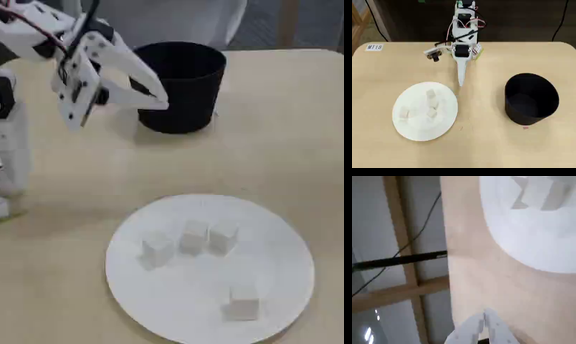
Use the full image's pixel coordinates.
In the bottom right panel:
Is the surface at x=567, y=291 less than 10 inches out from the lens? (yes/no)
Yes.
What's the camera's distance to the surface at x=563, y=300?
5.8 inches.
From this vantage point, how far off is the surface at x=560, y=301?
5.9 inches.
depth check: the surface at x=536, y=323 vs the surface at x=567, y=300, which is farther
The surface at x=536, y=323.
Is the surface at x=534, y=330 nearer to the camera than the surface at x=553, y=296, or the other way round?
The surface at x=553, y=296.
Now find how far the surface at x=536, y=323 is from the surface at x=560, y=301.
2.0 inches.
